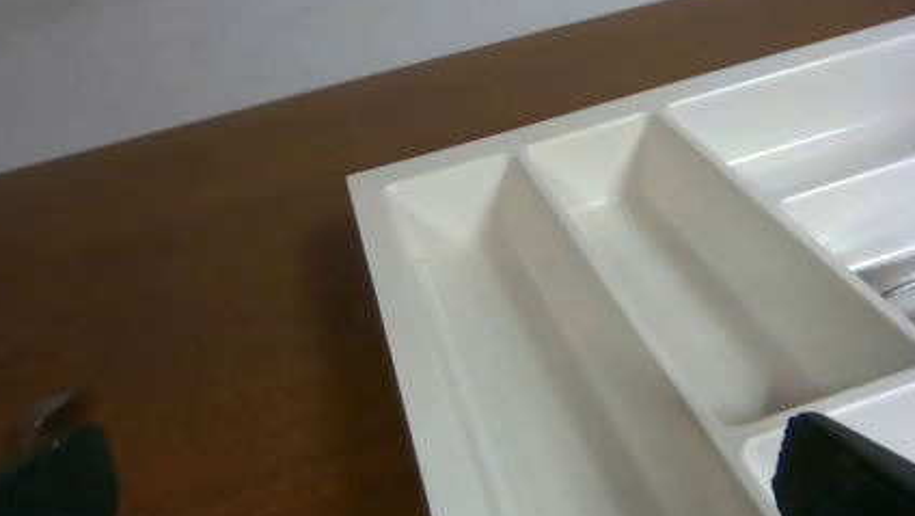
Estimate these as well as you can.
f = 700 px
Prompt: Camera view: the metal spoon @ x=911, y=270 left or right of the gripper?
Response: Right

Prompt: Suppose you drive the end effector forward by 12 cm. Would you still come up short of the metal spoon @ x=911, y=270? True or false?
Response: True

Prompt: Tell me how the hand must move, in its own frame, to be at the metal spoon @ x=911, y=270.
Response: Right: 21.1 cm, down: 9.4 cm, forward: 20.2 cm

